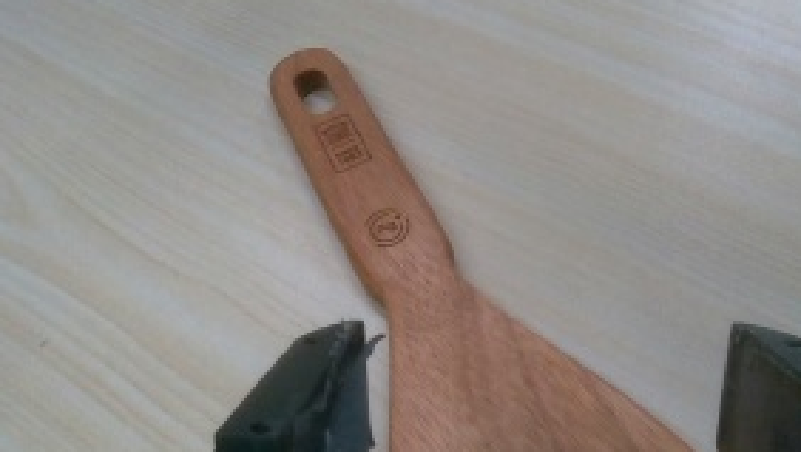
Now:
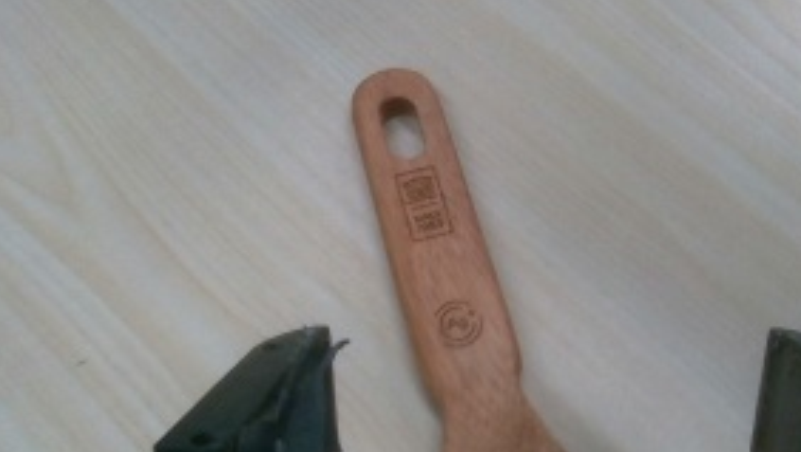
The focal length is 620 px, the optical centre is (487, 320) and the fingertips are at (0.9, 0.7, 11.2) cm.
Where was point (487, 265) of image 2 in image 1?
[406, 177]
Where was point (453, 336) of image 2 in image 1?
[384, 238]
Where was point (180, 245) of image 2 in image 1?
[127, 229]
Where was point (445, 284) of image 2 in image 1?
[370, 199]
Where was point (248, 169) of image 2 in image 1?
[184, 157]
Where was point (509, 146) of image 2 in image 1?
[415, 93]
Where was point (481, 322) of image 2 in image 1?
[408, 221]
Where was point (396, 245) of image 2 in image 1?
[321, 179]
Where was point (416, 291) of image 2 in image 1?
[344, 210]
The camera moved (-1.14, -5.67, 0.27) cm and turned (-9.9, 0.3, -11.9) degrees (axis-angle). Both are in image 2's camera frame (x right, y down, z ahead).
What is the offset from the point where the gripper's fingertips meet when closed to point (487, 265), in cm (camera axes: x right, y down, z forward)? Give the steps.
In image 1: (406, 177)
Lens distortion: small
With the camera's turn undone = (406, 177) rotated by (9.9, -0.3, 11.9) degrees = (442, 44)
Disparity in y = 44 - 265 = -221 px
Pixels from centre = 44 - 320 = -276 px
Depth = (focal length · move down - pixels from centre · move ahead) / disparity = (620 · (-5.67) - (-276) · 0.27) / (-221) = (-3515.4 - (-74.52)) / (-221) = -3440.88 / (-221) = 15.6 cm
Right of the camera = (x - centre x) · depth / focal length = (487 - 487) · 15.6 / 620 = 0.0 cm
Down from the camera = (y - centre y) · depth / focal length = (265 - 320) · 15.6 / 620 = -1.4 cm
Offset = (right, down, depth) - fingertips = (0.0, -1.4, 15.6) - (0.9, 0.7, 11.2) = (-0.9, -2.1, 4.4) cm
Between the fingers? no
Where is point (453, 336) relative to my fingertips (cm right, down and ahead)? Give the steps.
In image 1: (384, 238)
Lens distortion: small
With the camera's turn undone = (384, 238) rotated by (9.9, -0.3, 11.9) degrees = (408, 105)
Disparity in y = 105 - 336 = -231 px
Pixels from centre = 105 - 320 = -215 px
Depth = (focal length · move down - pixels from centre · move ahead) / disparity = (620 · (-5.67) - (-215) · 0.27) / (-231) = (-3515.4 - (-58.05)) / (-231) = -3457.35 / (-231) = 15.0 cm
Right of the camera = (x - centre x) · depth / focal length = (453 - 487) · 15.0 / 620 = -0.8 cm
Down from the camera = (y - centre y) · depth / focal length = (336 - 320) · 15.0 / 620 = 0.4 cm
Offset = (right, down, depth) - fingertips = (-0.8, 0.4, 15.0) - (0.9, 0.7, 11.2) = (-1.7, -0.3, 3.8) cm
Between the fingers? no
